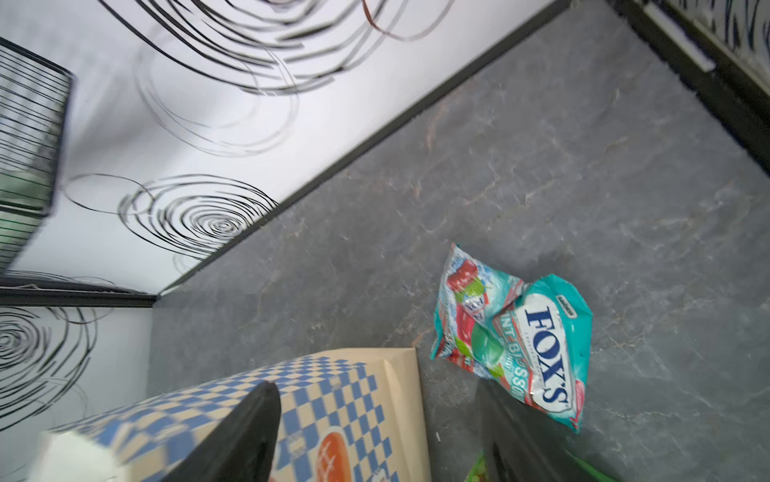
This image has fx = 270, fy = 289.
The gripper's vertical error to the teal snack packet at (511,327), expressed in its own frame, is 3.8 inches down.
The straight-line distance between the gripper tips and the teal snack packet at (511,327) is 8.2 inches.
